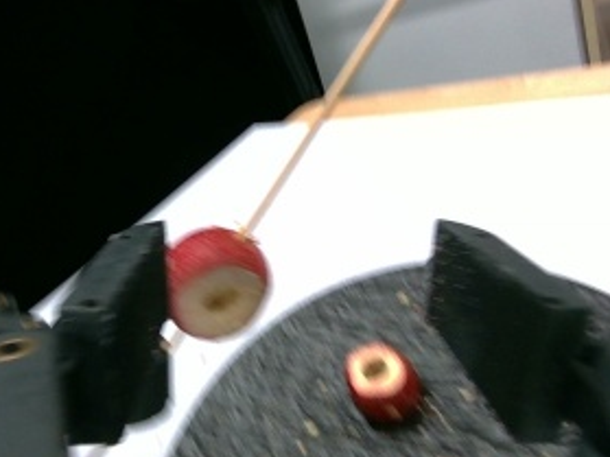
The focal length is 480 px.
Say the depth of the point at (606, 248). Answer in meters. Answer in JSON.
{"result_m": 0.241}

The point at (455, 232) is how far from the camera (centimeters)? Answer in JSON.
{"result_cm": 9.6}

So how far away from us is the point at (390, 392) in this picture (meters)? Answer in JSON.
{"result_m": 0.193}

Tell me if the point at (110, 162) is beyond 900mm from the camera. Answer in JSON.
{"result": true}

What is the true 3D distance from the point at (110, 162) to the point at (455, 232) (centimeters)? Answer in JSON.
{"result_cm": 132.0}

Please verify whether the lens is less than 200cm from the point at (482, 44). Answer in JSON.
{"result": true}

